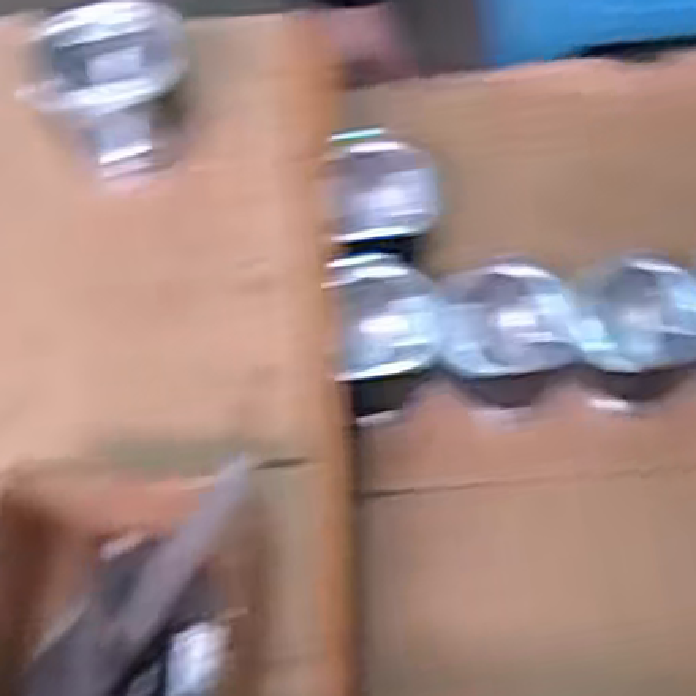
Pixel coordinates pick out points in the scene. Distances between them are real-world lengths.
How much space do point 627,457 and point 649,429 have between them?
0.099ft

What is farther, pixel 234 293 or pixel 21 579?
pixel 234 293

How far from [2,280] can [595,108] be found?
500mm

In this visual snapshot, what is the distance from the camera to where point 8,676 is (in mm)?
787

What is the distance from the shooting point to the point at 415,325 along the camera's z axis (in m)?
0.926

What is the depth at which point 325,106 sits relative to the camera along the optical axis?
3.327ft

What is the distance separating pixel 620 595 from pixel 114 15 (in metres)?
0.561

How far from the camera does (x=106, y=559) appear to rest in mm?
809

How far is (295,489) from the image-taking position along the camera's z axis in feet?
2.635

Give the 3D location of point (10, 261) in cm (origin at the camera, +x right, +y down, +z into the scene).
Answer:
(-24.0, -6.2, 92.7)

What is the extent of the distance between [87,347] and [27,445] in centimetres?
8.0

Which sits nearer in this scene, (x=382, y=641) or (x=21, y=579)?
(x=21, y=579)

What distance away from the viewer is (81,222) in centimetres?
93.5

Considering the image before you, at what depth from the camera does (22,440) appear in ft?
2.909

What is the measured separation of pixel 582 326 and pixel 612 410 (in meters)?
0.083

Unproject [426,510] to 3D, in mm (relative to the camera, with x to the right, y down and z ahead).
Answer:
(59, 121, 922)

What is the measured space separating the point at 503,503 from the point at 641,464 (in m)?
0.110

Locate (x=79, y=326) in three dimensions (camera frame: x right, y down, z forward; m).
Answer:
(-0.189, -0.015, 0.914)

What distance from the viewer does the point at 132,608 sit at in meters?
0.744

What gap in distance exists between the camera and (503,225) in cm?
108.9
